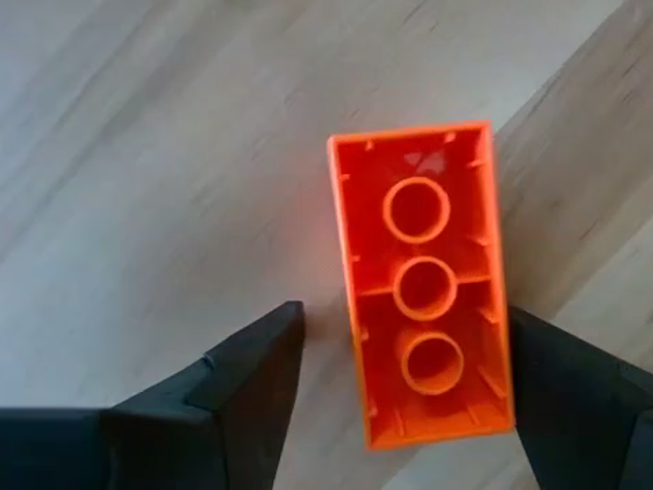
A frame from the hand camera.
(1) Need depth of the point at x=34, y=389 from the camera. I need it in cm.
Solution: 11.4cm
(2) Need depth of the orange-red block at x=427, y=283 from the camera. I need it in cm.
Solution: 9.1cm
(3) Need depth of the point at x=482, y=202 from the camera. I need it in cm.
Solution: 8.4cm
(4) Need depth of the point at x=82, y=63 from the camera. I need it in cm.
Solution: 10.7cm
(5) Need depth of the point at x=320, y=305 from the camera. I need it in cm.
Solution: 11.0cm
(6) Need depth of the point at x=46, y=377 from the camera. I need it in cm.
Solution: 11.4cm
